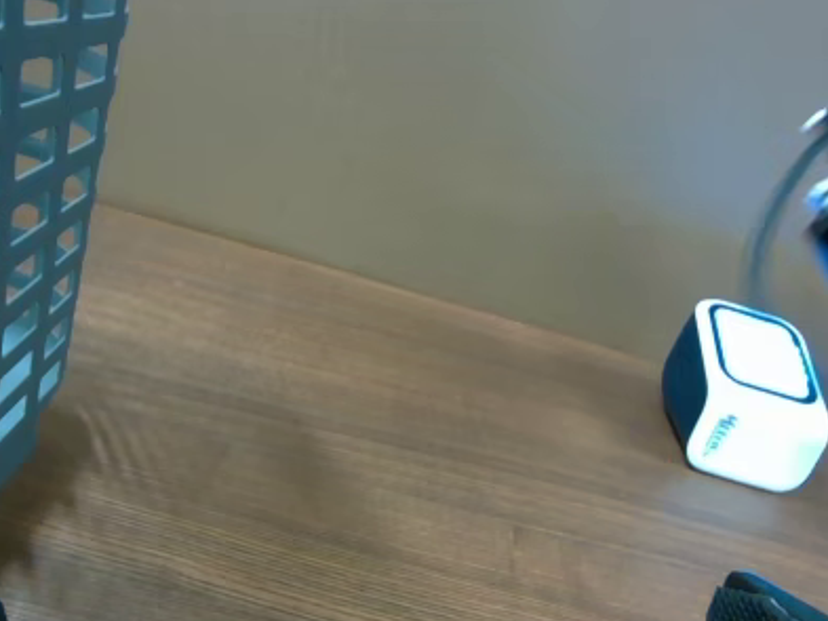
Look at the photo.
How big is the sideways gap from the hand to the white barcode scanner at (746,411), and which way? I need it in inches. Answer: 10.1 to the right
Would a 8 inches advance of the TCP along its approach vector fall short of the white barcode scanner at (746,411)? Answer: Yes
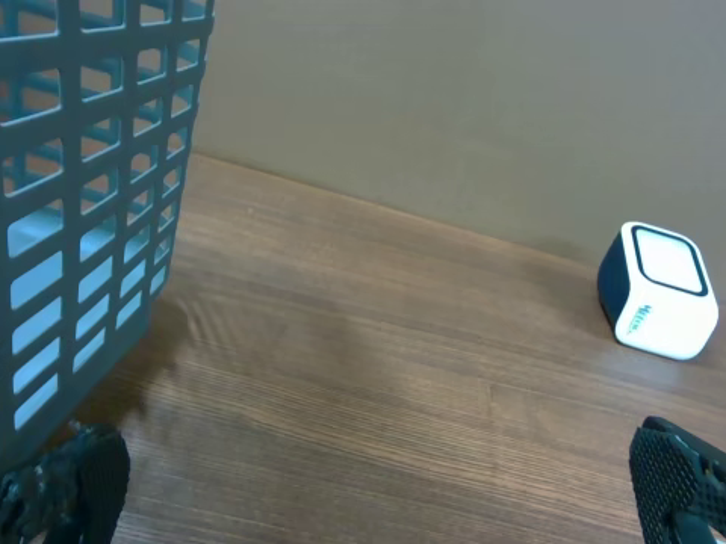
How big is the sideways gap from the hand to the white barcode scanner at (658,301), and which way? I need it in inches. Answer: 10.1 to the right
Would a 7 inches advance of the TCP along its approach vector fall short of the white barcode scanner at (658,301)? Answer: Yes
